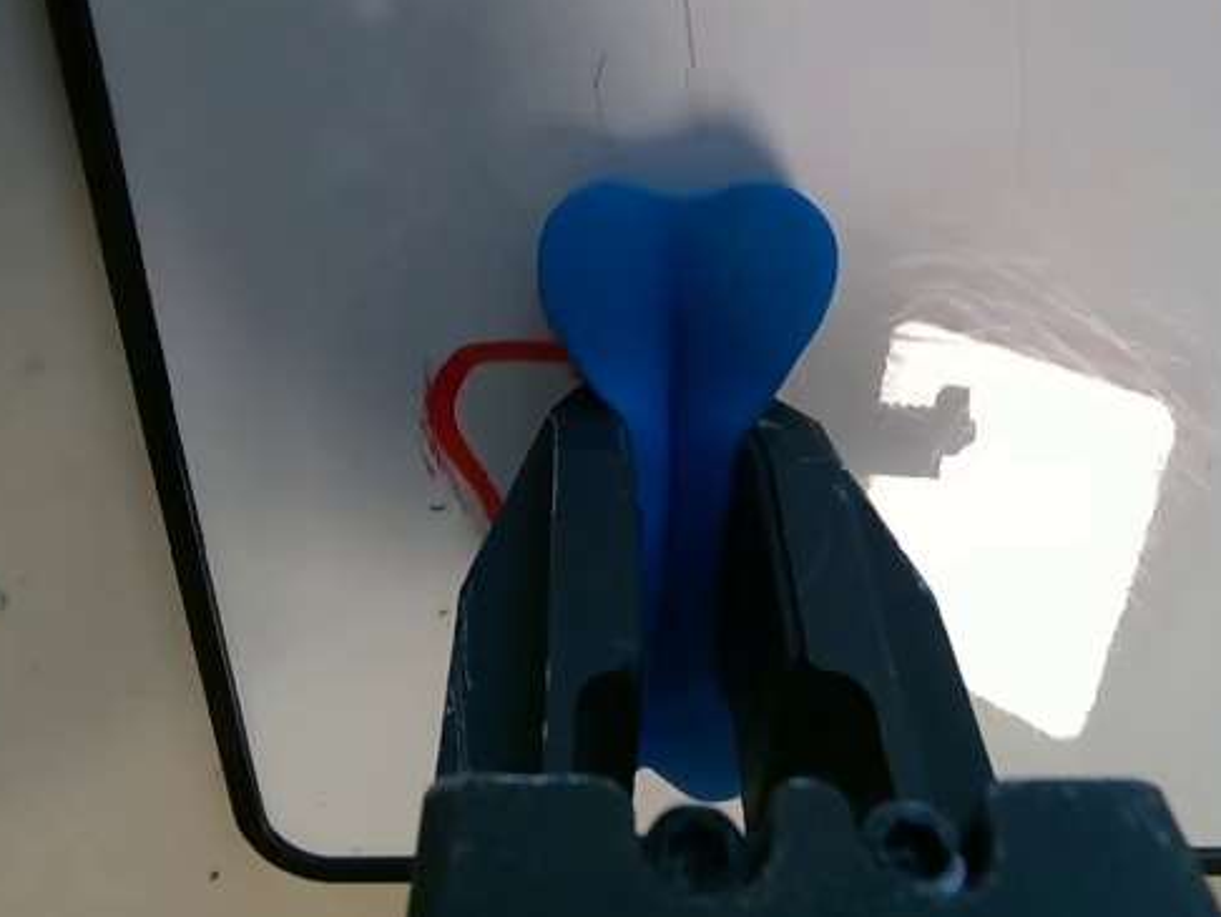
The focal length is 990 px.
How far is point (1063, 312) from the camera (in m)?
0.140
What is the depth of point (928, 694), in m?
0.077
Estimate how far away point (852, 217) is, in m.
0.133
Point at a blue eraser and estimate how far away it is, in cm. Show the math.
Position in the image: (684, 300)
Endpoints: (679, 787), (688, 196)
Size in pixels = √((688 − 679)² + (787 − 196)²) = 591 px
True size ≈ 6.8 cm
Depth = focal length × true size ÷ size in pixels = 990 × 6.8 ÷ 591 = 11.4 cm
